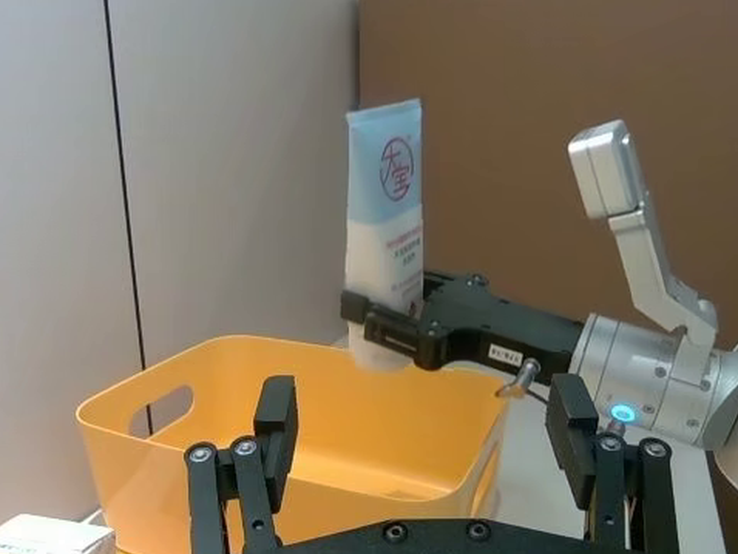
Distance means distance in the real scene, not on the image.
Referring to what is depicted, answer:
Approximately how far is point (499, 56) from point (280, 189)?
0.339 metres

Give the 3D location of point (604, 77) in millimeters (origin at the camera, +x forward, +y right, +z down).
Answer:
(746, 296, -250)

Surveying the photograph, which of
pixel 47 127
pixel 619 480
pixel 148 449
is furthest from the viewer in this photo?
pixel 47 127

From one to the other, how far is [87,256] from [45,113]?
0.374 feet

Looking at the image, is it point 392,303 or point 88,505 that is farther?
point 88,505

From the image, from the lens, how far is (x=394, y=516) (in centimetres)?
34.8

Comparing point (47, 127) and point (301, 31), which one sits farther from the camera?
point (301, 31)

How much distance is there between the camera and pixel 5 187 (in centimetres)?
43.3

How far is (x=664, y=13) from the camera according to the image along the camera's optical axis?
0.701 m

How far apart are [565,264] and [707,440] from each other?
52.5cm

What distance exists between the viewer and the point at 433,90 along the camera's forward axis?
0.846 meters

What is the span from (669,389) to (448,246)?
587mm

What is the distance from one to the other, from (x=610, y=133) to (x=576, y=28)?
0.542 m

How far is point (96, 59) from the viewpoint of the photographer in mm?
490

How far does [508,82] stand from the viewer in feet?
2.618

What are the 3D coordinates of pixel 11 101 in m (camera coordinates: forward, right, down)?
(0.431, -0.246, -0.121)

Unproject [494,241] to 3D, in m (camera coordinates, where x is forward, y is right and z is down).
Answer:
(0.860, 0.180, -0.051)

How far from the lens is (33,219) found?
45.4cm

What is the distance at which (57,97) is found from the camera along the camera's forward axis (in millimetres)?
462

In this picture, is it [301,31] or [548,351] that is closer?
[548,351]

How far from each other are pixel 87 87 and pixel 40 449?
0.284 m

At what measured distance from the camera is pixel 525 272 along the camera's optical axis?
0.852m

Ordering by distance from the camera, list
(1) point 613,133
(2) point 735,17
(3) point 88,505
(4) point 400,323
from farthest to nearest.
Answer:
(2) point 735,17
(3) point 88,505
(4) point 400,323
(1) point 613,133
